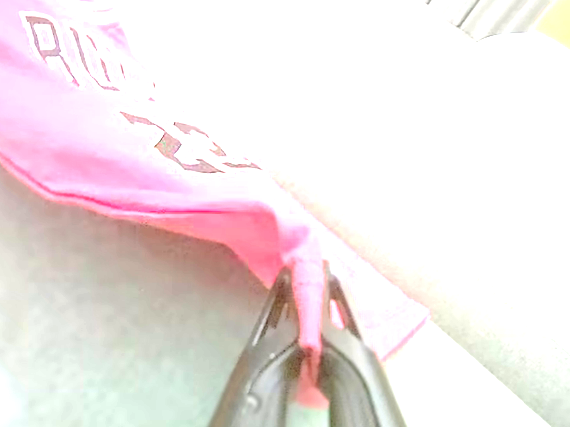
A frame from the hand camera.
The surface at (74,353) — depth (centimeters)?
~15.3 cm

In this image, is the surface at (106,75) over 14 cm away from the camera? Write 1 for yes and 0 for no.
1

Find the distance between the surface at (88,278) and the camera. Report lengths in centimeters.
~17.8 cm

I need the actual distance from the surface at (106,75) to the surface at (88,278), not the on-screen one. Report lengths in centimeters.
~10.4 cm

